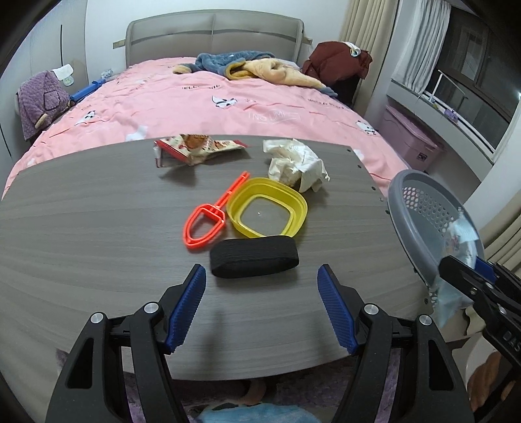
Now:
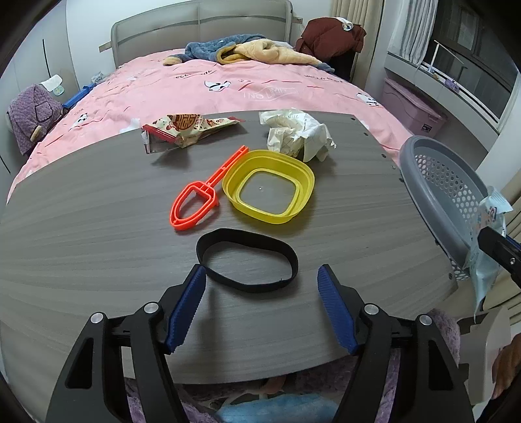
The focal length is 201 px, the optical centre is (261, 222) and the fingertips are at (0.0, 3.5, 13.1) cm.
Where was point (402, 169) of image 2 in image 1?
[389, 202]
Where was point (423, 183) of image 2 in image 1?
[407, 215]
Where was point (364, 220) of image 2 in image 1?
[349, 247]
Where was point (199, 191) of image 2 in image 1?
[208, 213]
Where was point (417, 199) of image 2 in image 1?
[400, 230]
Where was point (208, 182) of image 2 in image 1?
[217, 205]
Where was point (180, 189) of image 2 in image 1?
[188, 206]
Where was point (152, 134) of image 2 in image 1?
[163, 150]
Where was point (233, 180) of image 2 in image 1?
[236, 203]
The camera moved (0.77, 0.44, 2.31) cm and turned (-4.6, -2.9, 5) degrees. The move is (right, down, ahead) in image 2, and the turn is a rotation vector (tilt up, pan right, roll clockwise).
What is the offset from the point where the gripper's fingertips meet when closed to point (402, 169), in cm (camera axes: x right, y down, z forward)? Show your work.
In image 1: (389, 202)
Lens distortion: too large to triangulate
Depth ≈ 20.9 cm
Right of the camera ≈ 18.5 cm
Down from the camera ≈ -6.9 cm
Offset = (right, down, depth) − fingertips = (18.5, -6.9, 20.9) − (0.0, 3.5, 13.1) = (18.5, -10.4, 7.8) cm
Is that point where the fingertips would close? no
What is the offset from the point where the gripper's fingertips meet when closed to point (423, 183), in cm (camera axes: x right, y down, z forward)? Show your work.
In image 1: (407, 215)
Lens distortion: too large to triangulate
Depth ≈ 17.4 cm
Right of the camera ≈ 19.0 cm
Down from the camera ≈ -4.5 cm
Offset = (right, down, depth) − fingertips = (19.0, -4.5, 17.4) − (0.0, 3.5, 13.1) = (19.0, -8.0, 4.3) cm
Is that point where the fingertips would close? no
